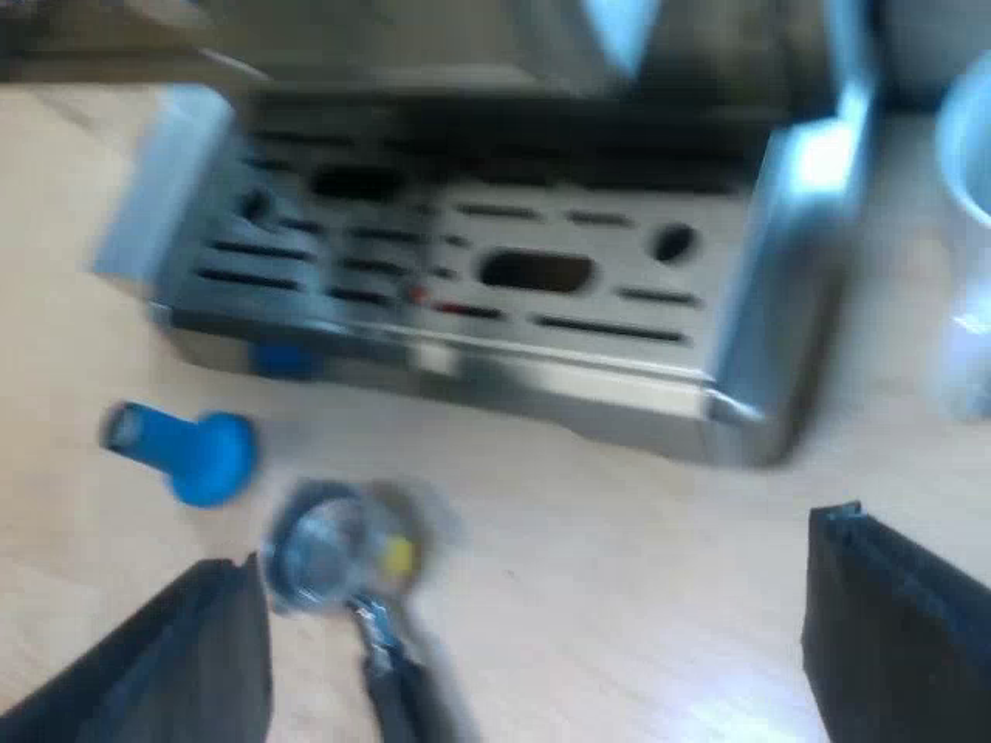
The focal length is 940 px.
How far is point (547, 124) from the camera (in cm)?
41.5
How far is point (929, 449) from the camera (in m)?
0.361
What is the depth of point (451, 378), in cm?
40.0
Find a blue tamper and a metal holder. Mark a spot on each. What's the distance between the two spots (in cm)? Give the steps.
Blue tamper: at (186, 449), depth ~ 45.9 cm
Metal holder: at (333, 550), depth ~ 41.9 cm
Difference in the image plane ~ 8.9 cm
Depth difference = 45.9 - 41.9 = 4.0 cm
Straight-line distance = sqrt(difference in the image plane**2 + depth difference**2) = sqrt(8.9**2 + 4.0**2) = 9.8 cm
